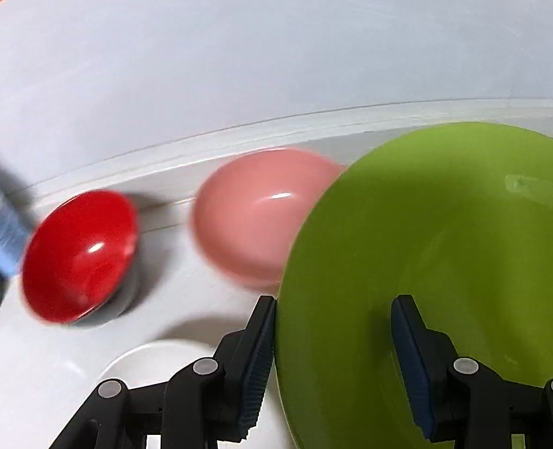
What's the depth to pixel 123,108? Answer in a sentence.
The camera is 257 mm from pixel 123,108.
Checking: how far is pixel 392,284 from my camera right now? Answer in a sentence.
It's about 124 mm away.
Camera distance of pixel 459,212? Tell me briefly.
Around 134 mm.
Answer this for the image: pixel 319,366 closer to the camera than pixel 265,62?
yes
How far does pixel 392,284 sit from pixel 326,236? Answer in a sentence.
It comes to 33 mm.
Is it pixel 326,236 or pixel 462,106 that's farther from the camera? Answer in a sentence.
I'd go with pixel 462,106.
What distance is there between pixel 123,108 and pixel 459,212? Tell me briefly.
Somewhere around 267 mm.
